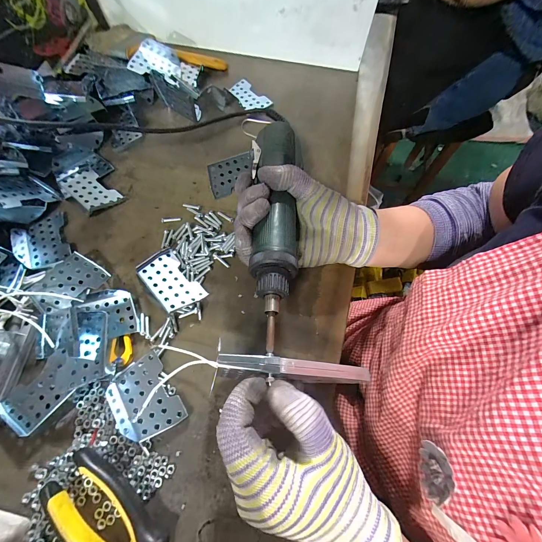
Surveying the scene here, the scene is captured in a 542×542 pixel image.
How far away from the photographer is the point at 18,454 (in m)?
0.226

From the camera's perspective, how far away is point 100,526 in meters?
0.202

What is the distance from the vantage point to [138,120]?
37.2cm

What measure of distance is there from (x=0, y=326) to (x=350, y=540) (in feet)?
1.137

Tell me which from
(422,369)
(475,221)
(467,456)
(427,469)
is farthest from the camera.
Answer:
(475,221)

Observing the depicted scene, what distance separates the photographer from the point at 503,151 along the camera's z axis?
141.2 cm

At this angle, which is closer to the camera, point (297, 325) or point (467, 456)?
point (467, 456)

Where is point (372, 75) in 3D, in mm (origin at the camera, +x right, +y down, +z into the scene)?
(157, -304, 428)

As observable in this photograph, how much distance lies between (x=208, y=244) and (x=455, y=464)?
27.9 cm

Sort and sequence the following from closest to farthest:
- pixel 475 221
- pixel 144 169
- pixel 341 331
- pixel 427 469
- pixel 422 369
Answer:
pixel 427 469 → pixel 422 369 → pixel 341 331 → pixel 475 221 → pixel 144 169

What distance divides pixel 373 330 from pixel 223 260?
0.662 feet

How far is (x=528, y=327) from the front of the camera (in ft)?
0.560

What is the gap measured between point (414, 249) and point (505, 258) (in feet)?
0.312

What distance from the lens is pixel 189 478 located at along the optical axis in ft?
0.721

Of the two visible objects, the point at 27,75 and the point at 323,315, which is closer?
the point at 323,315

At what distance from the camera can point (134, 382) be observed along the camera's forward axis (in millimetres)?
243

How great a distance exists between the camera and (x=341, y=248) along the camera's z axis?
0.845 feet

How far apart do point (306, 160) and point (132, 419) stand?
1.159 ft

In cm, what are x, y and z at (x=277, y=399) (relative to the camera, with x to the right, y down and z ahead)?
(0.4, 8.2, 16.5)

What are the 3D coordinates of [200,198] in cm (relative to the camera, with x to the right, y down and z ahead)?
(-9.0, -9.1, 33.5)

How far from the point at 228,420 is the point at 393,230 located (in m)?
0.237

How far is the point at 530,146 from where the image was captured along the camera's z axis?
254mm

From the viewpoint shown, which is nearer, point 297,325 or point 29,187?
point 297,325
